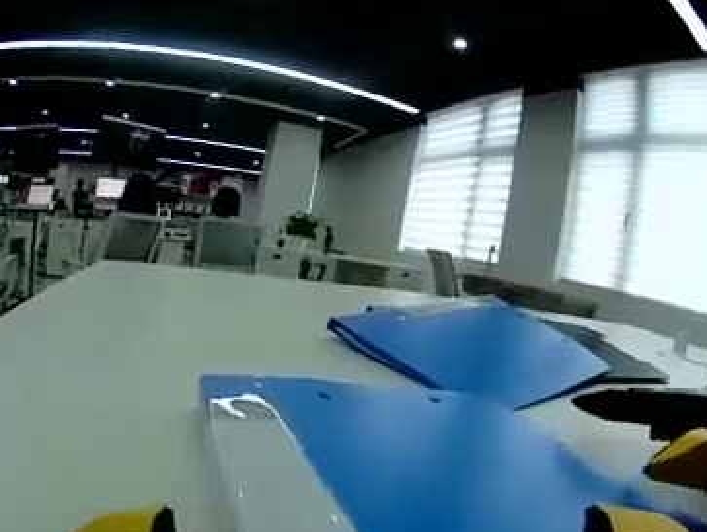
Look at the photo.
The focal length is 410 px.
<question>Is the gap between the camera and point (663,106) smaller than 1 m? (Y/N)</question>
<answer>N.</answer>
<question>Is the gap between the camera and point (462,246) smaller than 8 m? (Y/N)</question>
<answer>Y.</answer>
<question>Is the gap between the camera and point (698,213) smaller than 1.3 m? (Y/N)</question>
<answer>N.</answer>
<question>Is the gap between the camera and point (507,369) smaller than 0.6 m? (Y/N)</question>
<answer>Y.</answer>
<question>Is the gap between the camera and point (78,351) smaller than 0.46 m? (Y/N)</question>
<answer>Y.</answer>
<question>Is the gap between the camera and point (515,264) smaller than 6.6 m? (Y/N)</question>
<answer>Y.</answer>
<question>Camera-to-point (104,279) range?</question>
<answer>0.62 m.</answer>
